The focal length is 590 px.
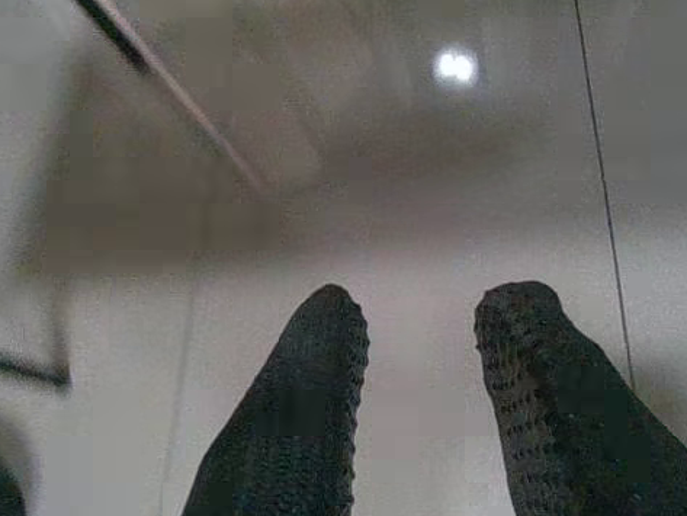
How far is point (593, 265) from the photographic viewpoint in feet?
2.176

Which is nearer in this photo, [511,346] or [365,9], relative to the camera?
[511,346]

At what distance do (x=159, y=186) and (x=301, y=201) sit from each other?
22.6 centimetres

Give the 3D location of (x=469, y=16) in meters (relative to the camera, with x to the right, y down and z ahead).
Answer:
(0.180, -0.342, 0.836)

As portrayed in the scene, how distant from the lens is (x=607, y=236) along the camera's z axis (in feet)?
2.216

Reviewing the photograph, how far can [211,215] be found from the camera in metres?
0.876

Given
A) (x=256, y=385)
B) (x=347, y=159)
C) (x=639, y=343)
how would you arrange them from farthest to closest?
(x=347, y=159) > (x=639, y=343) > (x=256, y=385)

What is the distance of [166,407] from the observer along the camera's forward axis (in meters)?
0.771

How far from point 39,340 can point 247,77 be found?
1.618 ft

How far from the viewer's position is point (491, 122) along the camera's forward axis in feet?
2.555

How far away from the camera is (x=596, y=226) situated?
68.6cm

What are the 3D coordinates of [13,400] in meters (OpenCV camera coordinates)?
(-0.478, 0.207, 0.872)

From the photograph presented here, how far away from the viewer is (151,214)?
2.976ft

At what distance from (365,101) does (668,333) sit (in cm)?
49.8

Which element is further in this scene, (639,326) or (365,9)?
(365,9)

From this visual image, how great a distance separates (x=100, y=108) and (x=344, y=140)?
0.431 m

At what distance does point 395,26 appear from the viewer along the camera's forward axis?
2.828 feet

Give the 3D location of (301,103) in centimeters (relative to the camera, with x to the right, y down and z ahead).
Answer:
(-6.1, -22.4, 87.2)

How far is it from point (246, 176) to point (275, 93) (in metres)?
0.134

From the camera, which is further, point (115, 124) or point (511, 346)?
point (115, 124)

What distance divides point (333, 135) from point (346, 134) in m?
0.019

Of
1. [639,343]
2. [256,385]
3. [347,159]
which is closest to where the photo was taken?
[256,385]

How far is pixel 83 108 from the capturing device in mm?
1005
